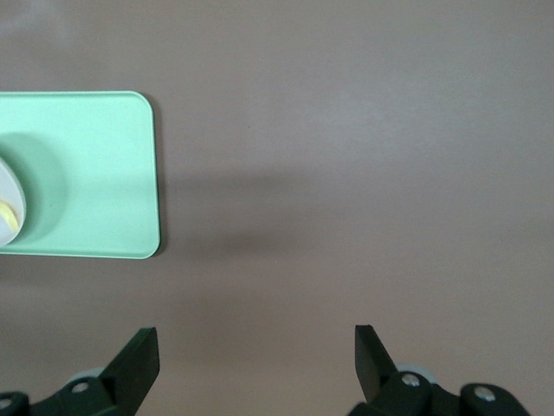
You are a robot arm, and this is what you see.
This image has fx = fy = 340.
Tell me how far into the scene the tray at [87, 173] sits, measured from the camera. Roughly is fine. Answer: 542 mm
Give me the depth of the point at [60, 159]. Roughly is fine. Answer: 541 mm
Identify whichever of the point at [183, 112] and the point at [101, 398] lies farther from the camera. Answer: the point at [183, 112]
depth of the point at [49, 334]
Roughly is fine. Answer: 605 mm
